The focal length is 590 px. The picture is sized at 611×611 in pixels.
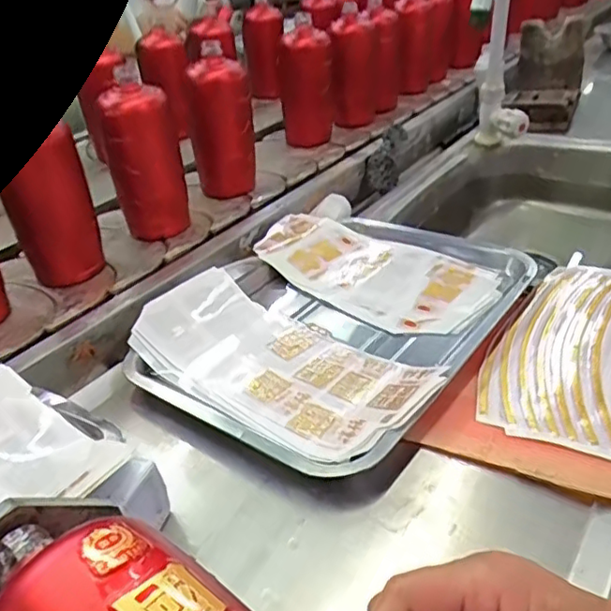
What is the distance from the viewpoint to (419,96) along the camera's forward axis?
115.6 centimetres

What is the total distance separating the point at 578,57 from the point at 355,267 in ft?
2.694

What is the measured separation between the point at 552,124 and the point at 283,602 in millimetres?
935

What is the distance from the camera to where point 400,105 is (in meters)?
1.143

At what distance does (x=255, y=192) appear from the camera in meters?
0.832

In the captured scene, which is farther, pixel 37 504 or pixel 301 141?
pixel 301 141

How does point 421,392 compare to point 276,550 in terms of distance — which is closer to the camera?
point 276,550

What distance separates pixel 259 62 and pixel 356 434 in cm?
99.5

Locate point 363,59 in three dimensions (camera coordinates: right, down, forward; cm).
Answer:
(9.8, -41.7, 100.6)

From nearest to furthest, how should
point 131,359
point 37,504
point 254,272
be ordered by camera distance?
1. point 37,504
2. point 131,359
3. point 254,272

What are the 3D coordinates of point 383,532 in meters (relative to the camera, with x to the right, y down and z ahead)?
(0.049, 0.142, 0.370)

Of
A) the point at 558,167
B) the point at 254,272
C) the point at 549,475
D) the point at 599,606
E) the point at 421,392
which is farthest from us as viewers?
the point at 558,167

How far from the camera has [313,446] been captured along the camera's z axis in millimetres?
426

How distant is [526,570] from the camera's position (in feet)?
0.753

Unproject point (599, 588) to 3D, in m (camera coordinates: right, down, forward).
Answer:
(0.163, 0.157, 0.330)

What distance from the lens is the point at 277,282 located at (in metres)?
0.644

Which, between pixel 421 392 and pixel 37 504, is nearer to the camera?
pixel 37 504

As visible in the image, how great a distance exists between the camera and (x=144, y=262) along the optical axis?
26.88 inches

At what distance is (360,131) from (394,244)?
43.5cm

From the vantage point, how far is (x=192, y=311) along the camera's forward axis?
57.9cm

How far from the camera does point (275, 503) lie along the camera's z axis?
400 mm

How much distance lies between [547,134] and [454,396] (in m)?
0.710

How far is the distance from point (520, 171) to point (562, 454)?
2.375ft
